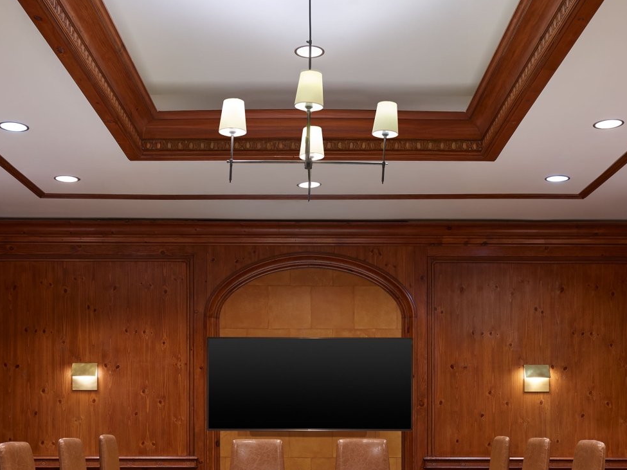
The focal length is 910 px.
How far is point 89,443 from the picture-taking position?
804cm

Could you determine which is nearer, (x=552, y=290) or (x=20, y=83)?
(x=20, y=83)

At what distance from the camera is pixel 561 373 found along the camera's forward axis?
8.23 metres

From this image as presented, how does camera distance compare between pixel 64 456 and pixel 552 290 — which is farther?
pixel 552 290

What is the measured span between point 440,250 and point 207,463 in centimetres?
289

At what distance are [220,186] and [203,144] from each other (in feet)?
3.05

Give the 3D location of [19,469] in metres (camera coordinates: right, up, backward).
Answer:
(-1.40, -1.12, -4.23)

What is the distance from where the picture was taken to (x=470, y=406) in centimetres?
818

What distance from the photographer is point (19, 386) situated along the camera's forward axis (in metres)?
8.17

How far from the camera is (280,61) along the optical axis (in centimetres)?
523

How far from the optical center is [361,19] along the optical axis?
4710 mm

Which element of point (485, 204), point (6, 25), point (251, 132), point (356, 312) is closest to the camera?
point (6, 25)

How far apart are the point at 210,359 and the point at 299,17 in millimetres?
4359

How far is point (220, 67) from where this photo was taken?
5326 mm

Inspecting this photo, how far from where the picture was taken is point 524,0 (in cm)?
434

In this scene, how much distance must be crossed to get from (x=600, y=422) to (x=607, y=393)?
27 centimetres

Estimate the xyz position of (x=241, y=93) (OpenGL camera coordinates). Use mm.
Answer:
(-443, 847, -5718)

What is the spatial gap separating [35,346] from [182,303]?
1404mm

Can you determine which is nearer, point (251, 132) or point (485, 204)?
point (251, 132)

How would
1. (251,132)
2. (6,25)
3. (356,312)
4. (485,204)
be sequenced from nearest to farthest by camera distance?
(6,25) → (251,132) → (485,204) → (356,312)

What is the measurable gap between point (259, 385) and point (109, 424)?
145 centimetres

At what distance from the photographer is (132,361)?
26.9ft

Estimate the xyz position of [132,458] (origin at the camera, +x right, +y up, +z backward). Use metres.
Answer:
(-1.64, -2.02, -8.02)
